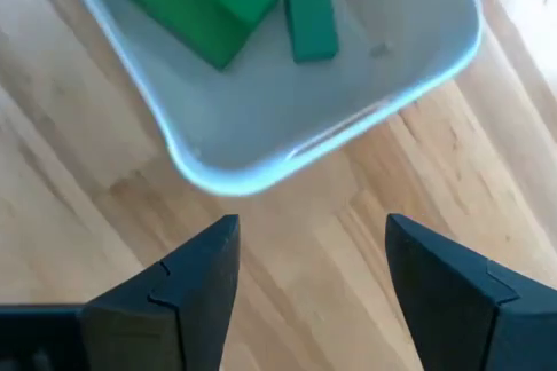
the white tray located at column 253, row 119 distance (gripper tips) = 0.121 m
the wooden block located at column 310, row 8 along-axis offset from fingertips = 0.131 m
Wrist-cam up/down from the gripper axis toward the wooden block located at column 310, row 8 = Up
